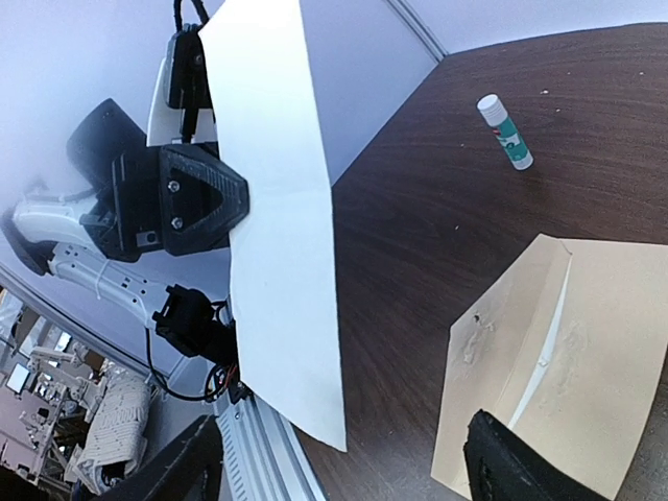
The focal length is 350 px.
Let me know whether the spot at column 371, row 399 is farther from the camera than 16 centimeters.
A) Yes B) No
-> A) Yes
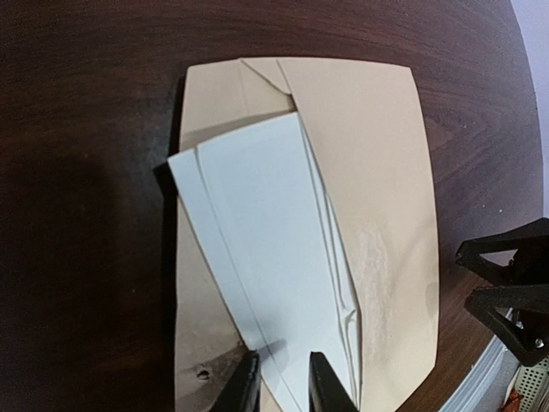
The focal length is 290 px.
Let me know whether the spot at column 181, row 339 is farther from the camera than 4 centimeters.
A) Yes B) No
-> A) Yes
